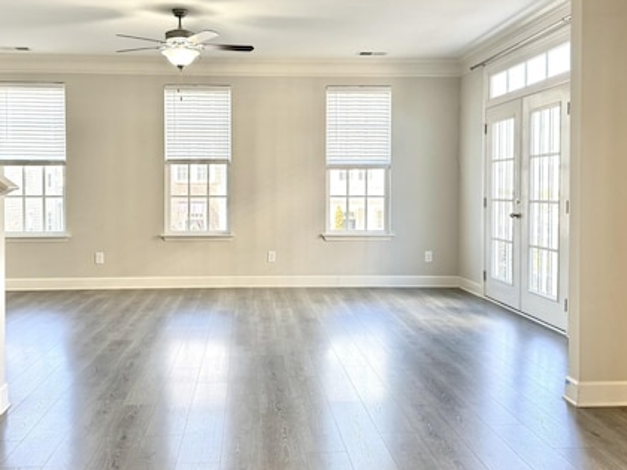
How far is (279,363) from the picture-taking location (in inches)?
166

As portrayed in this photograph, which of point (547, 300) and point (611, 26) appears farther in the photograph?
point (547, 300)

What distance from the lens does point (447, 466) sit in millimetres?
2727

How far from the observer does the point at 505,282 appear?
21.2ft

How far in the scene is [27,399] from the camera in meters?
3.43

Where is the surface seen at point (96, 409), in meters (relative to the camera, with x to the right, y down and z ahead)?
(-1.25, 1.00, 3.28)

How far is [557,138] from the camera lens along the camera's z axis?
529 cm

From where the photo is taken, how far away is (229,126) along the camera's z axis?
23.7 feet

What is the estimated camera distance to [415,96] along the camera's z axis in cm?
747

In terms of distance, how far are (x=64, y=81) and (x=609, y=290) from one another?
6342mm

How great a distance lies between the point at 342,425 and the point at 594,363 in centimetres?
159

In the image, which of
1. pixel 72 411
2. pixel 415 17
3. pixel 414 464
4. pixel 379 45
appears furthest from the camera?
pixel 379 45

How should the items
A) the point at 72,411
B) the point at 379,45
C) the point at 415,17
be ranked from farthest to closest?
the point at 379,45
the point at 415,17
the point at 72,411

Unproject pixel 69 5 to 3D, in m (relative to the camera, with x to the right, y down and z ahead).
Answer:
(-2.18, -2.05, 4.86)

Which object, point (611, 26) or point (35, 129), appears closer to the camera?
point (611, 26)

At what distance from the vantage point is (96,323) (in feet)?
17.7

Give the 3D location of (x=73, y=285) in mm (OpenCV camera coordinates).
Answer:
(-3037, 641, 7116)

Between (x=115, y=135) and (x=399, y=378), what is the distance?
489cm

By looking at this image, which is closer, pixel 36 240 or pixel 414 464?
pixel 414 464

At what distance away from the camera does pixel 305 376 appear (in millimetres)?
3941

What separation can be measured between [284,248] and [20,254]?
3338mm

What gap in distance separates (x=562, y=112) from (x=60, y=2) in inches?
179

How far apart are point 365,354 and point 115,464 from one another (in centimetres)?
230
